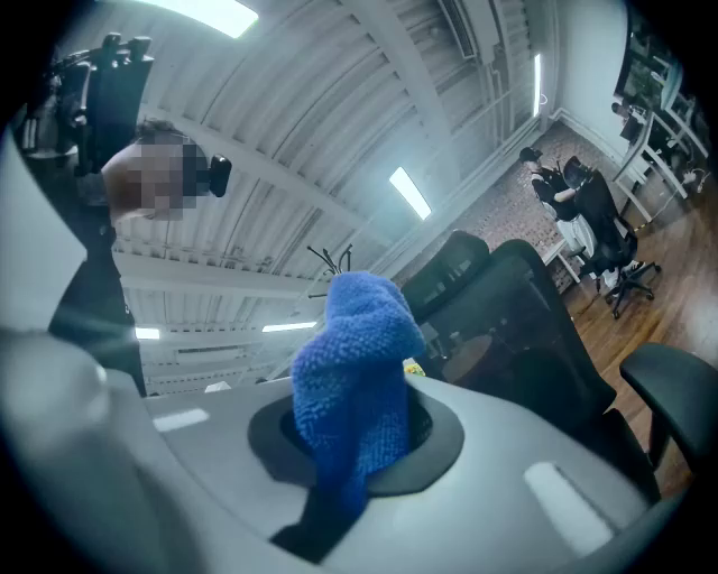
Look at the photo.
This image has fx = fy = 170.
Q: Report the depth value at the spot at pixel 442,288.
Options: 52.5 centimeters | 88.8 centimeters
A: 52.5 centimeters
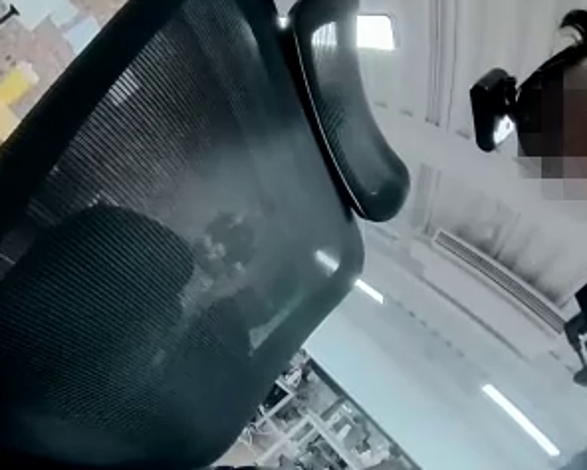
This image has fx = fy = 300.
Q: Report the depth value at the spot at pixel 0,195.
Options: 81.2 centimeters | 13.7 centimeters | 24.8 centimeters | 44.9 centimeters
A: 13.7 centimeters
